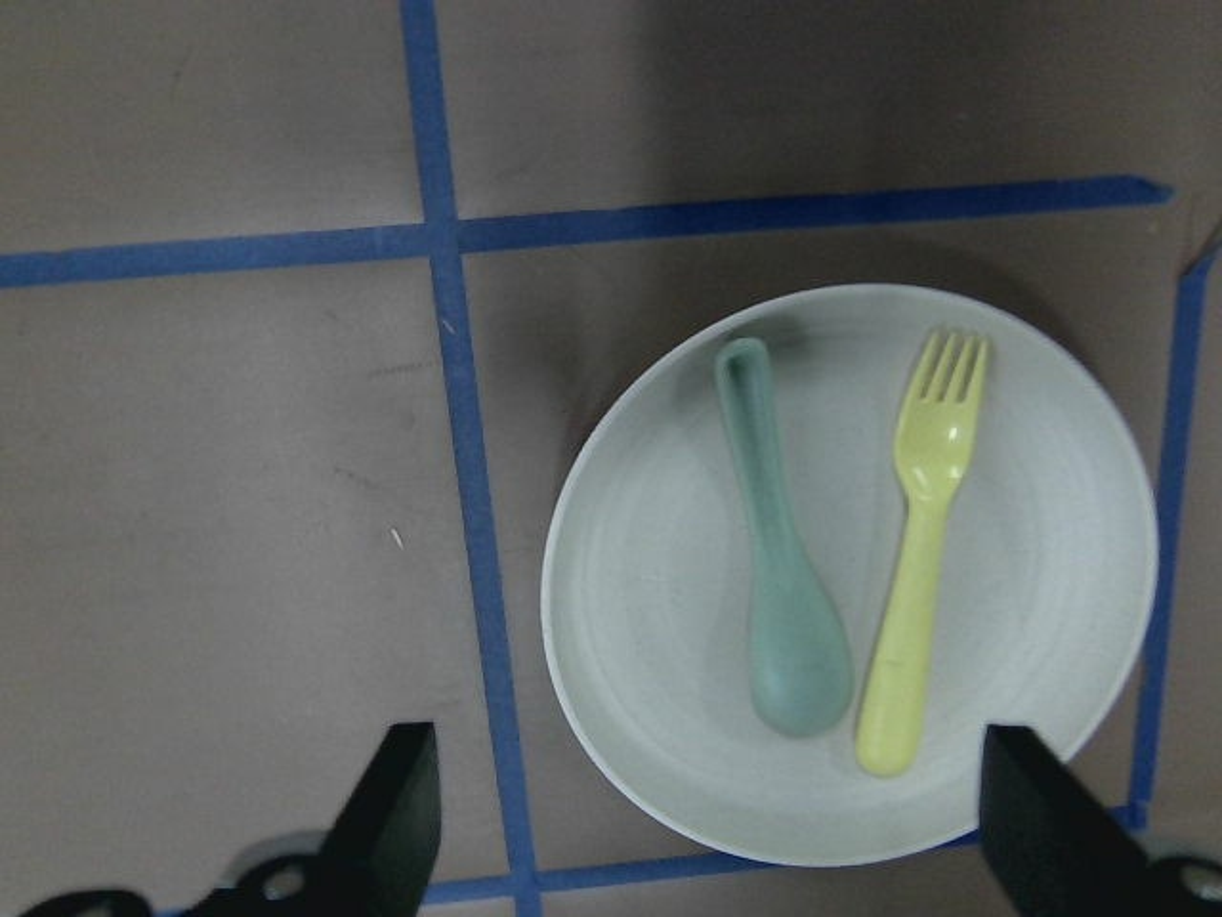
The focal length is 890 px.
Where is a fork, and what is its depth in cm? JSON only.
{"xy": [936, 430], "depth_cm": 27.9}
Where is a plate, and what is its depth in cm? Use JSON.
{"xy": [1051, 564], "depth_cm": 31.5}
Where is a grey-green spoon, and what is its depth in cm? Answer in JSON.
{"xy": [799, 644], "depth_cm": 30.9}
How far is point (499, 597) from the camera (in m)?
0.305
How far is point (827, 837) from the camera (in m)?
0.320
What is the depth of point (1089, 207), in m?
0.279
